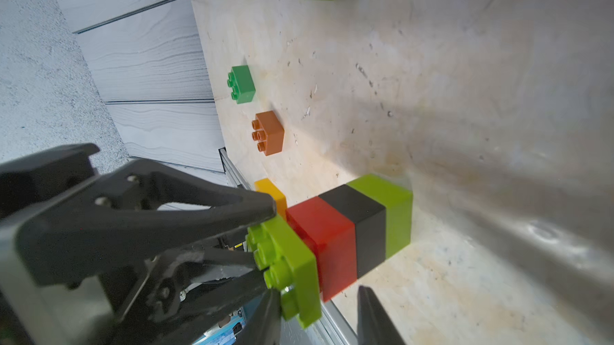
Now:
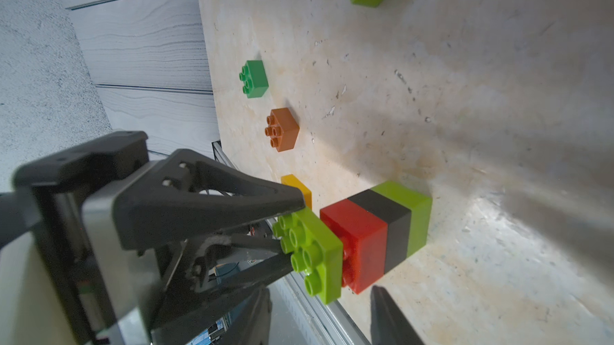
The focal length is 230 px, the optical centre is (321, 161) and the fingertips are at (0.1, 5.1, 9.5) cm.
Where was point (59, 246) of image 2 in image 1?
out of view
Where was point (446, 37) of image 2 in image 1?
[397, 24]
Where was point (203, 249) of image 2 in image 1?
[172, 269]
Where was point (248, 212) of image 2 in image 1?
[198, 227]
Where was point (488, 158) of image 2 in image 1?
[449, 152]
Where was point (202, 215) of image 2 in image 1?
[139, 236]
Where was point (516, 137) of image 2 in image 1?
[473, 127]
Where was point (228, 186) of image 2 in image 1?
[192, 197]
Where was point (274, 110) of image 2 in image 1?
[259, 114]
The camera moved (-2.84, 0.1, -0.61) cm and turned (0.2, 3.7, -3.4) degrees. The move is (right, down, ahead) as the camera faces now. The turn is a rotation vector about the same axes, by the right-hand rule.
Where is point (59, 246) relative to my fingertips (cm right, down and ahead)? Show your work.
Match in image 1: out of view, so can't triangulate
Depth ≈ 7.6 cm
Right of the camera ≈ -8.7 cm
Down from the camera ≈ 2.6 cm
Offset = (right, down, depth) - fingertips = (-8.7, 2.6, 7.6) - (0.1, 5.1, 9.5) = (-8.8, -2.5, -1.9) cm
Between the fingers? no
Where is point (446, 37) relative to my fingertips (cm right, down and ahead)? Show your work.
Match in image 1: (397, 24)
Lens distortion: small
Corrected for the turn = (397, 24) rotated by (-0.2, -3.7, 3.4) degrees = (388, 32)
Parallax in x = 388 - 446 = -58 px
Pixels from centre = 388 - 321 = 67 px
Depth = (focal length * move right - pixels from centre * move ahead) / parallax = (230 * (-2.84) - 67 * (-0.61)) / (-58) = (-653.2 - (-40.87)) / (-58) = -612.33 / (-58) = 10.6 cm
Right of the camera ≈ 5.8 cm
Down from the camera ≈ -5.3 cm
Offset = (right, down, depth) - fingertips = (5.8, -5.3, 10.6) - (0.1, 5.1, 9.5) = (5.7, -10.4, 1.1) cm
Between the fingers? no
